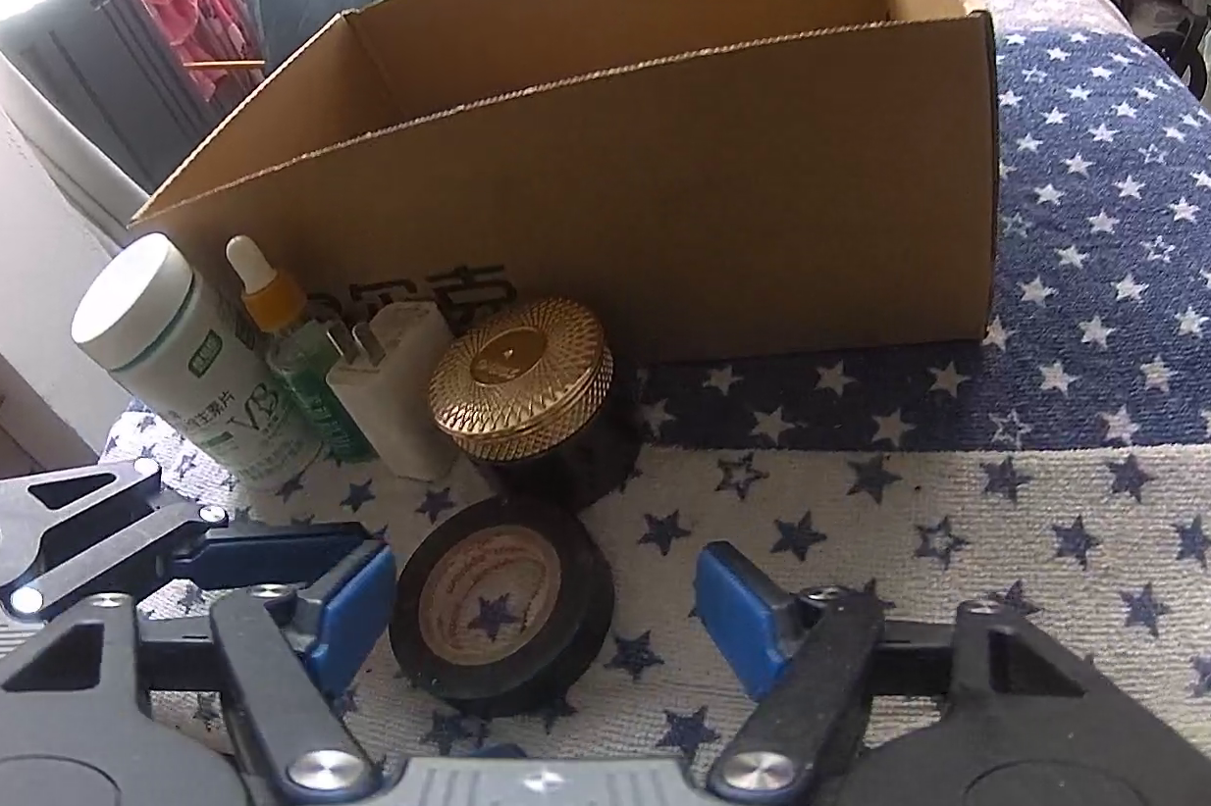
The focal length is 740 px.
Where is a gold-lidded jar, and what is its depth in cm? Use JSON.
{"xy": [530, 397], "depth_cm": 20.7}
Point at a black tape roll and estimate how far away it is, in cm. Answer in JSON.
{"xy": [502, 614], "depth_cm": 21.1}
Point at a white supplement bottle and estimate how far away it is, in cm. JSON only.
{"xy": [165, 334], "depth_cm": 23.3}
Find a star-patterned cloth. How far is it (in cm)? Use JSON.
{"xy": [1108, 468], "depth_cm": 16.1}
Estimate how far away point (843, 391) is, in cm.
22.2
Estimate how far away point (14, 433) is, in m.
1.041
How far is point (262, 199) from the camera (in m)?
0.238
